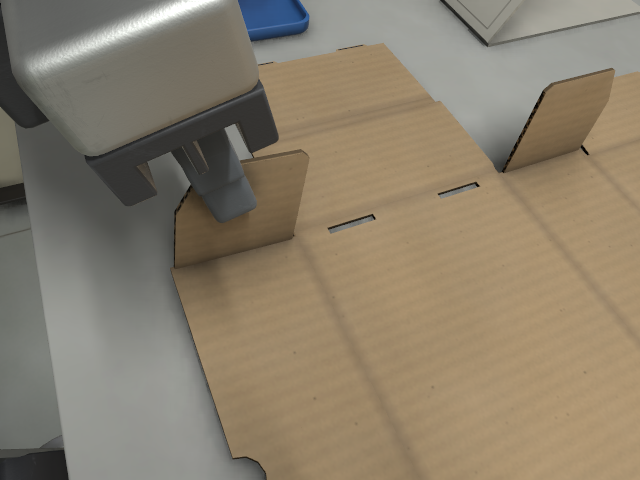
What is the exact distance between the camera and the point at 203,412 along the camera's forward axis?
23.0cm

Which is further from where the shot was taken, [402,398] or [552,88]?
[552,88]

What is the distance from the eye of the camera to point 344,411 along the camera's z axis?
23.2 cm

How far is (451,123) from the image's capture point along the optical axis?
1.176 ft

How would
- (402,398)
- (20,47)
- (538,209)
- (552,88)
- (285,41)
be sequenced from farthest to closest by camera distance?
(285,41), (538,209), (552,88), (402,398), (20,47)

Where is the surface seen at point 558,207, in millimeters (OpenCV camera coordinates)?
(155, -21, 321)

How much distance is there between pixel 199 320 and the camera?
0.808 feet

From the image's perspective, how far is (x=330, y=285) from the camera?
272mm

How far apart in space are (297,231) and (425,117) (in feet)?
0.461

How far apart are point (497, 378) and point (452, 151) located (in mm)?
160

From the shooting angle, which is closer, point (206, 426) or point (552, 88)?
point (206, 426)

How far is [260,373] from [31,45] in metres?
0.174

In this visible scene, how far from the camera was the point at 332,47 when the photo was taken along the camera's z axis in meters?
0.403

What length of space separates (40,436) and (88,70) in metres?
1.040

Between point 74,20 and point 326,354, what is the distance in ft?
0.613

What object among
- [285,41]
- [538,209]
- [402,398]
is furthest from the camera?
[285,41]

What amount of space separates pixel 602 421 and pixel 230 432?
0.588 feet

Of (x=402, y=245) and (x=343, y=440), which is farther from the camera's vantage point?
(x=402, y=245)

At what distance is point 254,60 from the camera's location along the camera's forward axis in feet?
0.381

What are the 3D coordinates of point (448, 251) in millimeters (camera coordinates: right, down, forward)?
(76, 7, 293)

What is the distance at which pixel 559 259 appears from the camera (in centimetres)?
29.7

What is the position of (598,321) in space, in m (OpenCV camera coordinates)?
(0.154, 0.045, 0.275)

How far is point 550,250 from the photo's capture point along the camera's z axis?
0.300 meters
